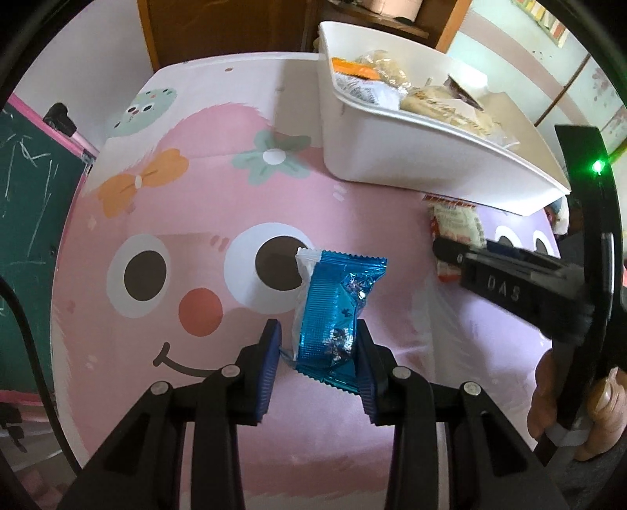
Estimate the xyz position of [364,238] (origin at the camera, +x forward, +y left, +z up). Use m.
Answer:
(0.188, -0.042, 0.022)

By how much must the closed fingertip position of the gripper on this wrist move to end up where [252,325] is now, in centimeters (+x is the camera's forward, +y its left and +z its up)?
(2.7, 4.0, -0.5)

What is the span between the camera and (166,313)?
0.151m

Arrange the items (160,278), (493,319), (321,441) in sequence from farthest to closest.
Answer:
(493,319) > (160,278) > (321,441)

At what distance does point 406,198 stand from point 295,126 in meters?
0.136

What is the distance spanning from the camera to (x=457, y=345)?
6.61 inches

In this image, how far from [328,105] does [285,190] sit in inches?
3.25

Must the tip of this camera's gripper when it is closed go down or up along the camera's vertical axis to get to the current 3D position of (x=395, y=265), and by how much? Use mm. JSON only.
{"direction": "up", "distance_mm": 35}

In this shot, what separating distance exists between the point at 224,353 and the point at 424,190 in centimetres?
22.1

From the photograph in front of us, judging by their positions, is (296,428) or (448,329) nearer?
(296,428)

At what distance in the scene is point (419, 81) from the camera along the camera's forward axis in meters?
0.273

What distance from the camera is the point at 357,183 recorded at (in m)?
0.206

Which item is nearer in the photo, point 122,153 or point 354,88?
point 354,88

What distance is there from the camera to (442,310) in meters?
0.176

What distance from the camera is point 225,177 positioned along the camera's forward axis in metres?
0.193

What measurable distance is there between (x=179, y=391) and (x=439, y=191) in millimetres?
249

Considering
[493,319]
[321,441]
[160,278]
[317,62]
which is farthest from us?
[317,62]

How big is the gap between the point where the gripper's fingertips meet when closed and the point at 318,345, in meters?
0.035

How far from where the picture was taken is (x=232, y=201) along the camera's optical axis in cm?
18.6

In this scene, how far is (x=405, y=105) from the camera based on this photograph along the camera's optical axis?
0.723ft

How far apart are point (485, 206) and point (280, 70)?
336mm

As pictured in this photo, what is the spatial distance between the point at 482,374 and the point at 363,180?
207 millimetres

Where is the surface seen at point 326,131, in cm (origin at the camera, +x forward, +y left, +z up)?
(17.9, -1.2, 11.2)

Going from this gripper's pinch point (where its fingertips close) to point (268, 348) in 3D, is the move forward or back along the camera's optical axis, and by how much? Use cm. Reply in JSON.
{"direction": "back", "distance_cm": 4.2}

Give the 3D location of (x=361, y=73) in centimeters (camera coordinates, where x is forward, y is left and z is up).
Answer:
(17.6, -4.8, 18.7)

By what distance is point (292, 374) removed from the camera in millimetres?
150

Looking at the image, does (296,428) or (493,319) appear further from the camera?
(493,319)
